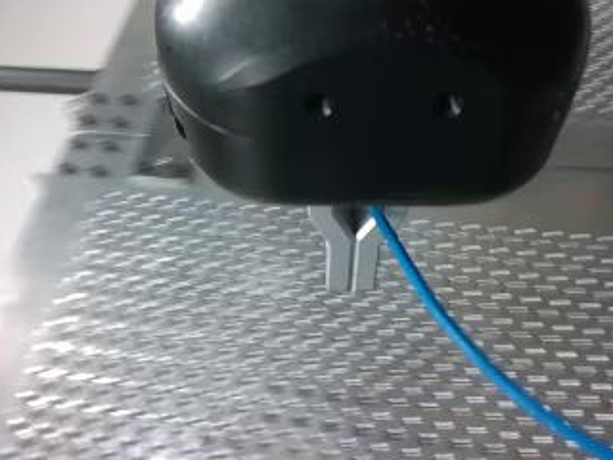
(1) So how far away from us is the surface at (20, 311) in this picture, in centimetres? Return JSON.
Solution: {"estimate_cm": 44.8}
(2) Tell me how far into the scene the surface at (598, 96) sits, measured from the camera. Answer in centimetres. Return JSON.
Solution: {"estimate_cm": 52.2}
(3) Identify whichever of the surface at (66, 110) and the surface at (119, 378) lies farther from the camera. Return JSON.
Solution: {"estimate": "surface at (66, 110)"}
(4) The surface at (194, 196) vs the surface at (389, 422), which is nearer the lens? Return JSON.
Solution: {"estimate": "surface at (389, 422)"}
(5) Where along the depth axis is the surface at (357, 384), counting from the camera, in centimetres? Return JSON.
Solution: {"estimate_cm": 39.1}
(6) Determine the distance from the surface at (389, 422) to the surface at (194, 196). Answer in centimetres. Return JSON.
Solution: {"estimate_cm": 24.7}
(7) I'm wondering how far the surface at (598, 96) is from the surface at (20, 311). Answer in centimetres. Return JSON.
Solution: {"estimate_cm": 51.8}
